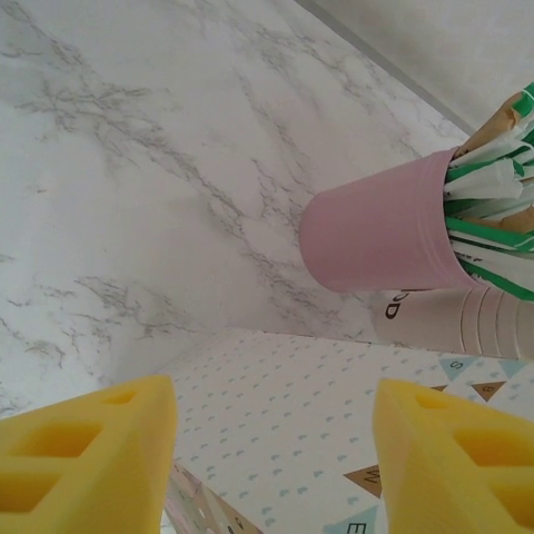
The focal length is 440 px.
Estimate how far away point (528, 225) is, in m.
0.239
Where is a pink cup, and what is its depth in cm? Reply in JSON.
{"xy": [374, 233], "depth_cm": 34.4}
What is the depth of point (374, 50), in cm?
50.4
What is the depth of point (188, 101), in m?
0.366
